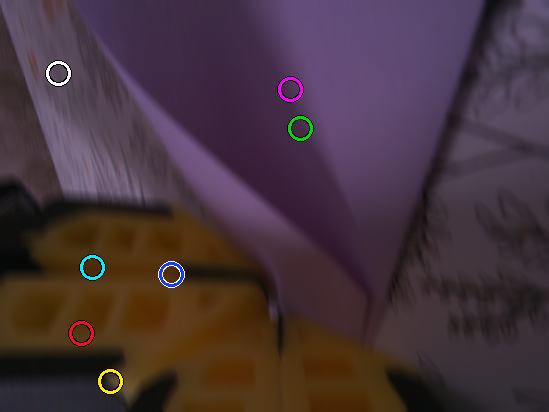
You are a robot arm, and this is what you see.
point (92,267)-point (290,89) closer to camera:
point (290,89)
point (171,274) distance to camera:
8.9 cm
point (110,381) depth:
6.4 cm
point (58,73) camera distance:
26.7 cm
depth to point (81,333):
7.0 cm
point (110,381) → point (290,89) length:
6.6 cm
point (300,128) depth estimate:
6.4 cm
